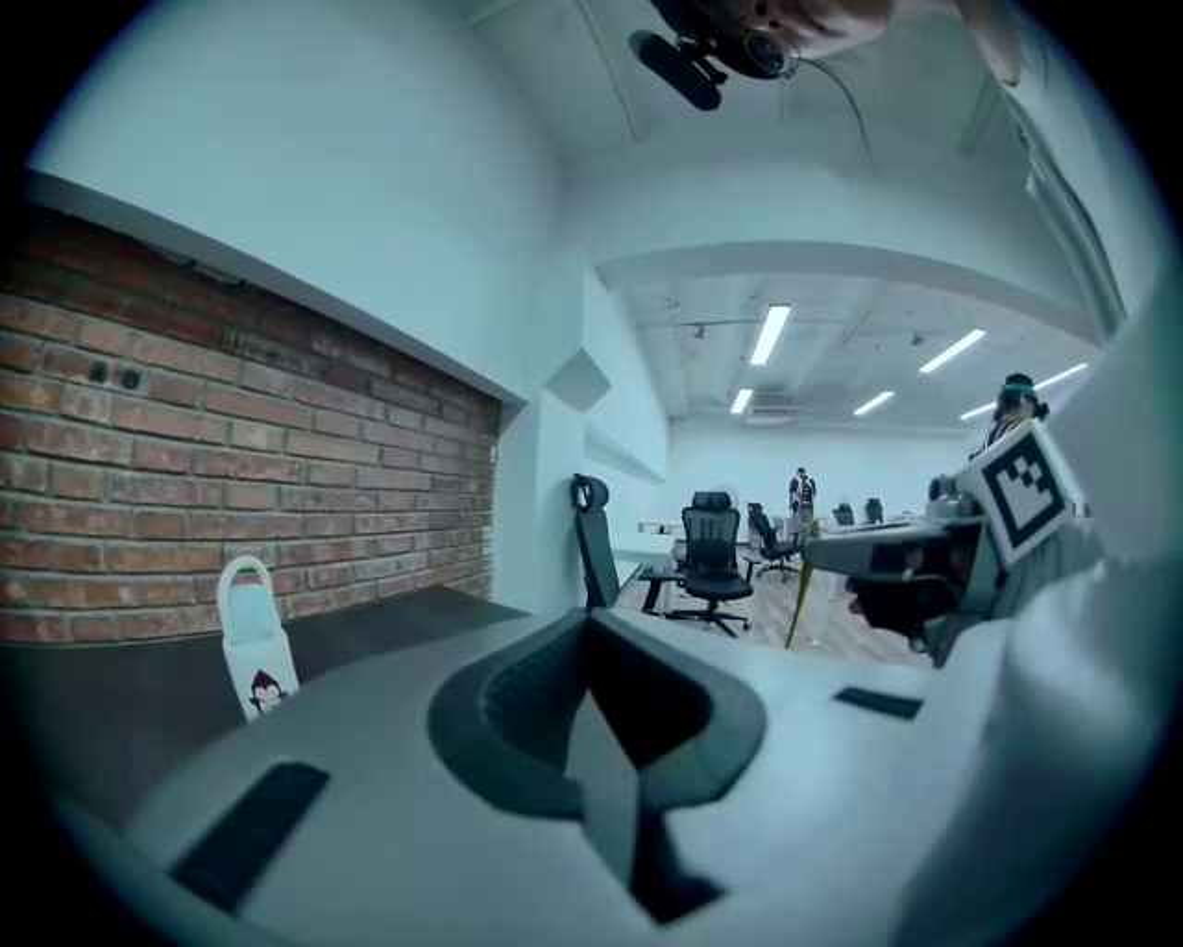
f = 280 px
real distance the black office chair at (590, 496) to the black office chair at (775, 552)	3311 mm.
